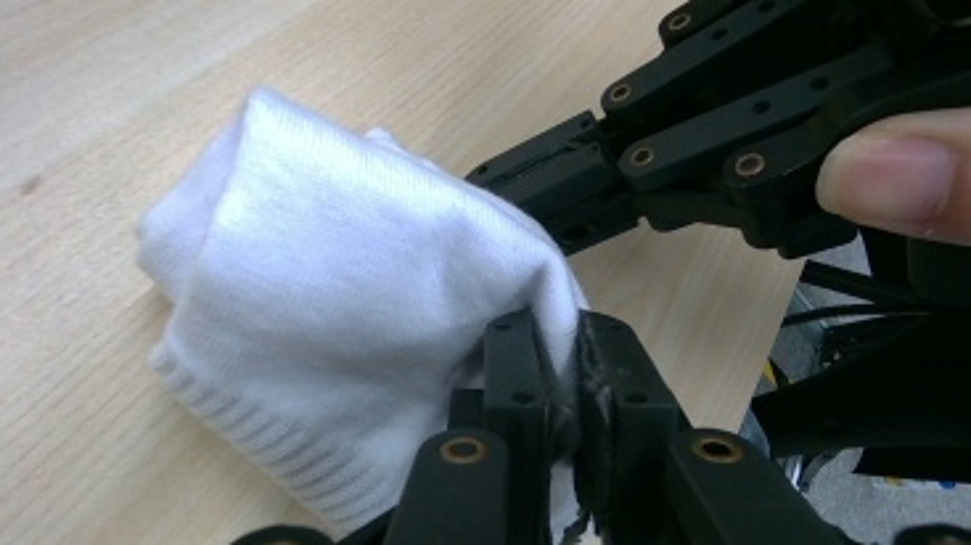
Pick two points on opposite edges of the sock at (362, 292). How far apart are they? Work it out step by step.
True size ~ 5.3 cm
Edges: (236, 442), (456, 181)
Apparent size = sqrt((456 - 236)**2 + (442 - 181)**2) = 341 px
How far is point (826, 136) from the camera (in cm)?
9.9
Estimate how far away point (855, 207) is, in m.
0.10
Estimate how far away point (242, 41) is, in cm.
14.0
